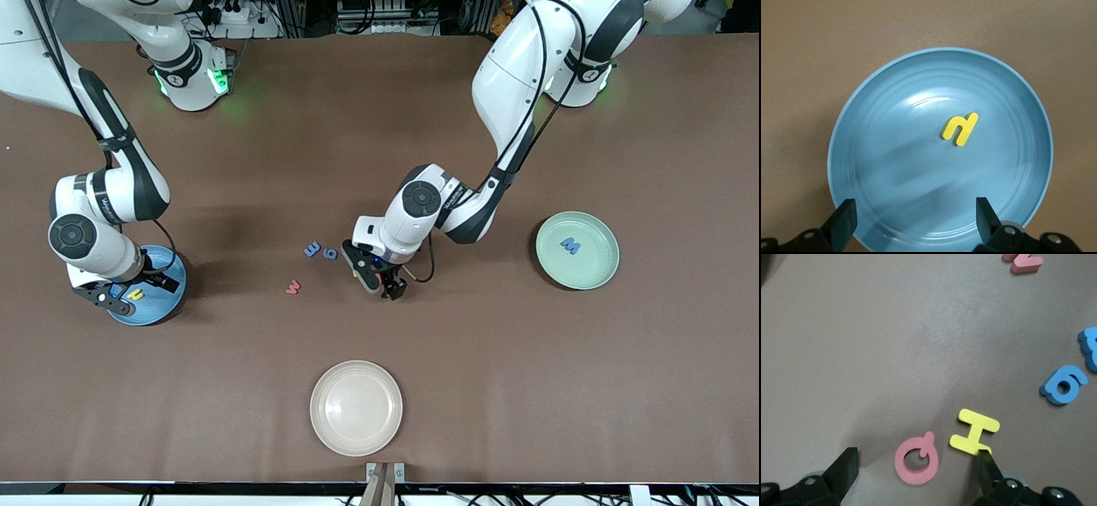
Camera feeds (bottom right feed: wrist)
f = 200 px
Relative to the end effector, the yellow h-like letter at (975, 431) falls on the right.
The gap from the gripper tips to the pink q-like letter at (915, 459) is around 1.2 cm.
